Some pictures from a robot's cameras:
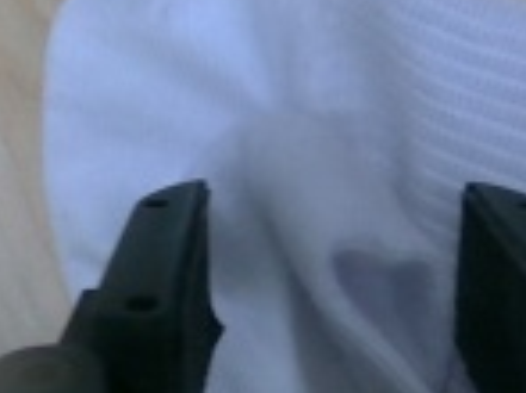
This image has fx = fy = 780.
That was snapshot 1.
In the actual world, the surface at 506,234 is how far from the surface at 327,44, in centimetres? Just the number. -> 5.1
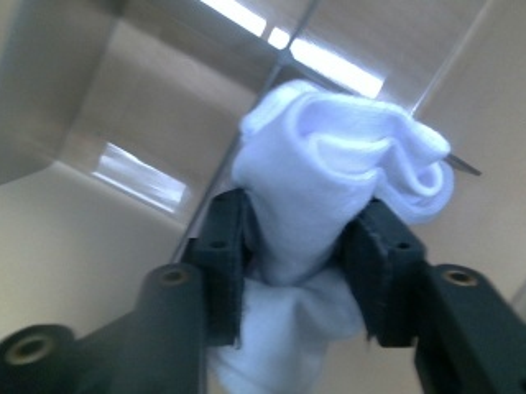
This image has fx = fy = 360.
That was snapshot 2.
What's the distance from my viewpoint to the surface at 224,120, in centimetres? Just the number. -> 13.6
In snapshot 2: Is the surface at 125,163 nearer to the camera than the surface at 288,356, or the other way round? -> surface at 288,356
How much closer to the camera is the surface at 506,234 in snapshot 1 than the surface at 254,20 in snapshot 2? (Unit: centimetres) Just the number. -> 4.2
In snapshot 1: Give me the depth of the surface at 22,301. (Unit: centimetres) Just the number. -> 13.1
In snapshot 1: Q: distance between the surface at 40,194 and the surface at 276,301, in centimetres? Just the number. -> 4.4
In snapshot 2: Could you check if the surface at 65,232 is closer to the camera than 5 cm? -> Nope
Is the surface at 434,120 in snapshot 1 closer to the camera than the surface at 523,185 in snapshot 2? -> Nope
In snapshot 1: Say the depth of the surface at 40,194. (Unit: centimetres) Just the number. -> 13.1
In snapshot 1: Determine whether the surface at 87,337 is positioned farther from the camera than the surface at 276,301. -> Nope
